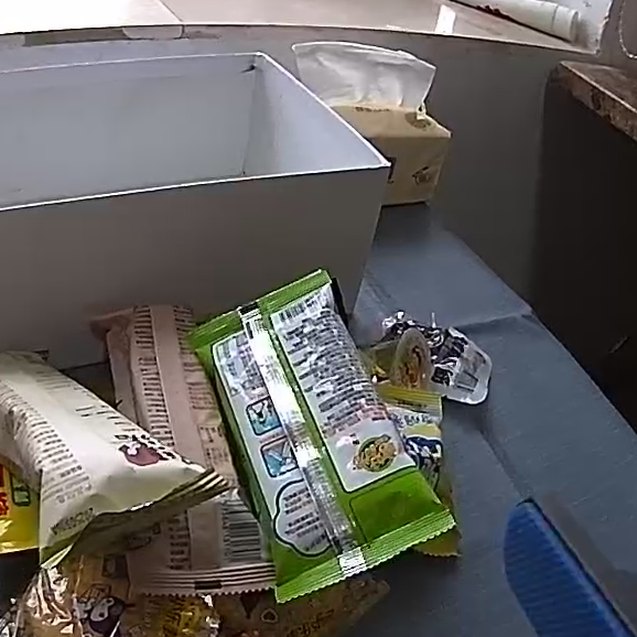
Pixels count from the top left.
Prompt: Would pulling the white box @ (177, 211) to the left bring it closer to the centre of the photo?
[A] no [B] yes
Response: [A]

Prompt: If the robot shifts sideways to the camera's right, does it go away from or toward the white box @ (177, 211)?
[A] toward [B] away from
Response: [B]

